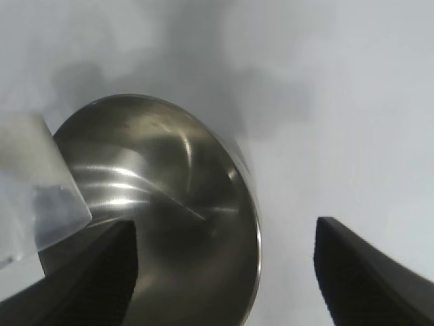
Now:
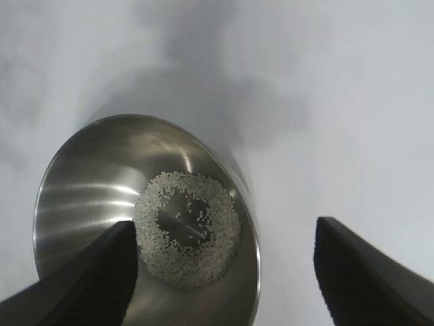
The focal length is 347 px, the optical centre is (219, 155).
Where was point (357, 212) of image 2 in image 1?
[359, 193]
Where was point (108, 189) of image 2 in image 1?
[107, 171]
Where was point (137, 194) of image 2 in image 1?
[137, 176]
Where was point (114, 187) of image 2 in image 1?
[114, 169]
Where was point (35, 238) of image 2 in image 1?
[34, 220]
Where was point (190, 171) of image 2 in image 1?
[191, 153]
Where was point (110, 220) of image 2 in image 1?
[110, 202]
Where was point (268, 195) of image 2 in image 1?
[269, 177]
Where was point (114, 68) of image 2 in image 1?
[111, 47]
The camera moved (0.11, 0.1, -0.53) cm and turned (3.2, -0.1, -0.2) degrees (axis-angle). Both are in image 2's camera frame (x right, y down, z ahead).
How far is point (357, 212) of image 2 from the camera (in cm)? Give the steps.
In image 1: (359, 193)
Lens distortion: small
Without the rotation = (359, 193) rotated by (-3.2, 0.1, 0.2) degrees = (361, 213)
Shift in x = 361 − 357 = 4 px, too small to triangulate
Depth by eye ≈ 29.2 cm
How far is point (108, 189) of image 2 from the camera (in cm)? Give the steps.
In image 1: (107, 171)
Lens distortion: small
Without the rotation = (107, 171) rotated by (-3.2, 0.1, 0.2) degrees = (107, 190)
Shift in x = 107 − 108 = -1 px, too small to triangulate
Depth by eye ≈ 32.5 cm
